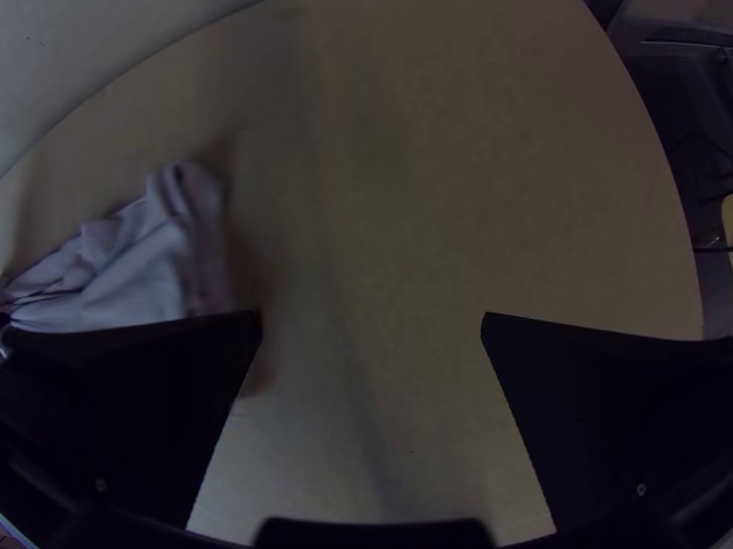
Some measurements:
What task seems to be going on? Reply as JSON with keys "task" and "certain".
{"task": "handling a cloth on a table", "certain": false}
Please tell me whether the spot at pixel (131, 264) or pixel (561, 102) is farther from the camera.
Out of the spot at pixel (131, 264) and pixel (561, 102), the one further from the camera is the spot at pixel (131, 264).
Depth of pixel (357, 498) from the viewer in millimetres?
From the viewpoint of this photo, pixel (357, 498) is 257 mm away.
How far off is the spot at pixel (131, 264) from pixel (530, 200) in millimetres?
The straight-line distance between pixel (530, 200) and the spot at pixel (131, 264) is 356 mm.
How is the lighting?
The scene is dim, with the table dull and the gripper almost black.
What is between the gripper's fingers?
Nothing, just bare tabletop
